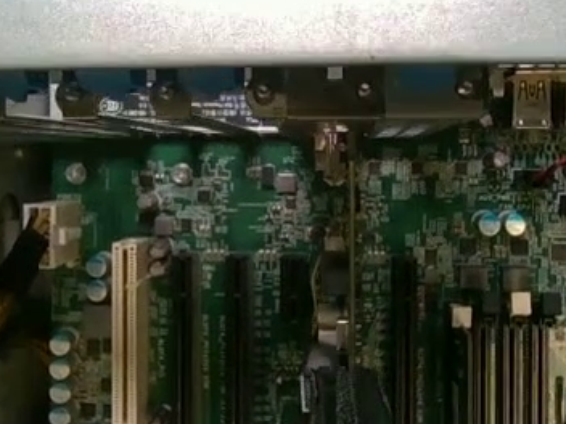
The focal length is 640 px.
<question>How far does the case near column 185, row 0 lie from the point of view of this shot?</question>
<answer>3.4 inches.</answer>
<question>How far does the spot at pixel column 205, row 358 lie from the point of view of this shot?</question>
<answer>9.8 inches.</answer>
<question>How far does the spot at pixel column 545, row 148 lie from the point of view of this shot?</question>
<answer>9.0 inches.</answer>
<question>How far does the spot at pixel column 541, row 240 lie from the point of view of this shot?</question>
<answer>9.2 inches.</answer>
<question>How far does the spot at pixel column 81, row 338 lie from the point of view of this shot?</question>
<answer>9.9 inches.</answer>
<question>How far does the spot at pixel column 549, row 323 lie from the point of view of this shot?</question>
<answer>9.1 inches.</answer>
